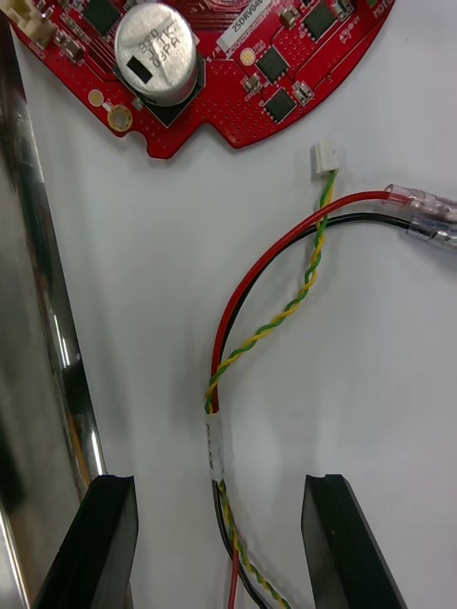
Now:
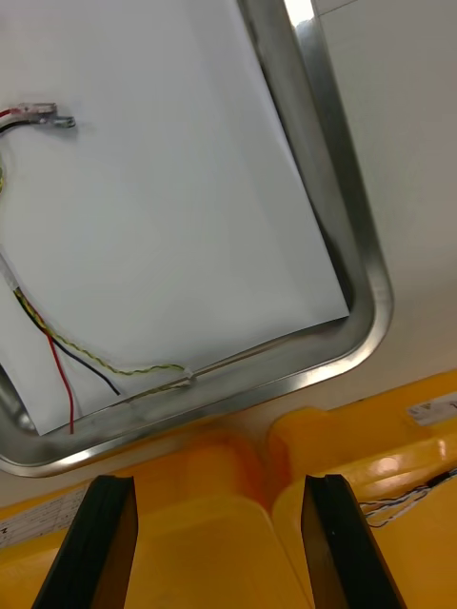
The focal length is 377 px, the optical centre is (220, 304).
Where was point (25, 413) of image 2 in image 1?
out of view
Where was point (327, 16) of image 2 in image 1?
out of view
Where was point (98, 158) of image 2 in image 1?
out of view
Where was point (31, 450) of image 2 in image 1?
out of view
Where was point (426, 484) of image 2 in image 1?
out of view
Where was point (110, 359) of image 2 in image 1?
out of view
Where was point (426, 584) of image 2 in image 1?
out of view
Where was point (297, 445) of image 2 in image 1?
out of view
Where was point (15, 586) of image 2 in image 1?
out of view
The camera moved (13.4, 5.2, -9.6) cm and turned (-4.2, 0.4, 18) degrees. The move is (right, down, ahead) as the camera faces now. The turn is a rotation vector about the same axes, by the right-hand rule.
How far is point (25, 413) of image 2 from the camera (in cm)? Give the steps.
Match in image 1: out of view, so can't triangulate
Depth ≈ 24.3 cm
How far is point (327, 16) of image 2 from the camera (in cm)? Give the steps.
Match in image 1: out of view, so can't triangulate
Depth ≈ 18.1 cm
